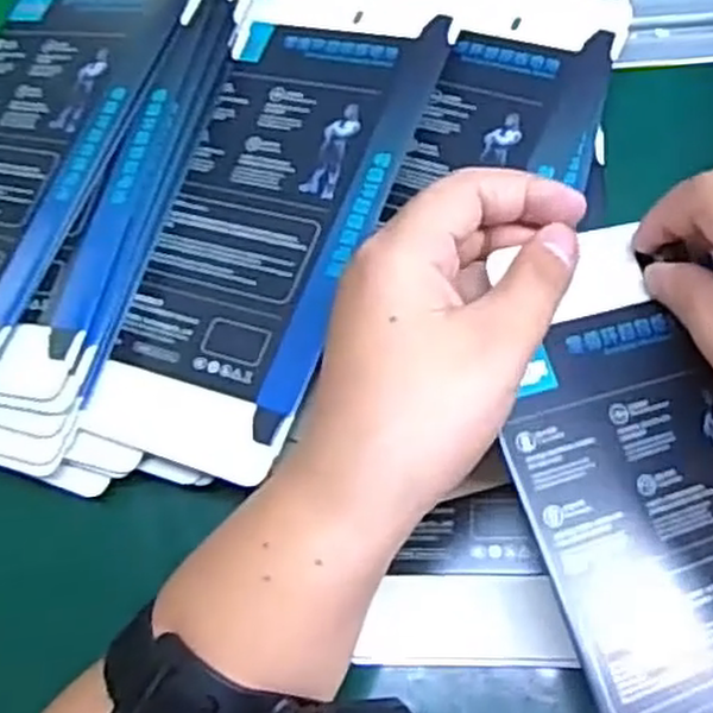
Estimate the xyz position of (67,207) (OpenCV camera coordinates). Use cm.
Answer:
(-11.5, -5.9, 37.1)

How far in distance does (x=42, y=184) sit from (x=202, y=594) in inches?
7.83

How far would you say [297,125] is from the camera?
0.375m

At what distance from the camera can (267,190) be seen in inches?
14.40

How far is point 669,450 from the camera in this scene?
29.2 centimetres

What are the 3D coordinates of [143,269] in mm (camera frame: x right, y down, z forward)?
(-84, -34, 367)

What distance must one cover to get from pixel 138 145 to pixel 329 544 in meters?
0.201

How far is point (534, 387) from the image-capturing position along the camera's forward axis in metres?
0.289

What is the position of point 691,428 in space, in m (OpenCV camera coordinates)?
(0.114, 0.025, 0.297)

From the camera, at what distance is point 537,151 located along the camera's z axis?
0.360 meters

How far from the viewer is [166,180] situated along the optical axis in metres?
0.377

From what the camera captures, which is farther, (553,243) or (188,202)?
(188,202)

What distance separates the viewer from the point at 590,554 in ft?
0.895

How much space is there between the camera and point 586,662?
0.860ft

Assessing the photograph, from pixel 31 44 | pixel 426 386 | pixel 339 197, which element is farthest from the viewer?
pixel 31 44

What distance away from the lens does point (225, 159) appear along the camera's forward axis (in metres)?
0.380

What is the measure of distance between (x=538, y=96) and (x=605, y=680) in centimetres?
23.2

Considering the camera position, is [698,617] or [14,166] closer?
[698,617]

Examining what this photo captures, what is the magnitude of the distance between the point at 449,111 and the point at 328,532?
0.201 meters

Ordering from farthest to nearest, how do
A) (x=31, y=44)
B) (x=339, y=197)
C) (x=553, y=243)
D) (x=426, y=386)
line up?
(x=31, y=44), (x=339, y=197), (x=553, y=243), (x=426, y=386)

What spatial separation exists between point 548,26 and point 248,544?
25.4cm

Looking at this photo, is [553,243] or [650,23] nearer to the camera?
[553,243]

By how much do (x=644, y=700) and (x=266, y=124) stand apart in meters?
0.264
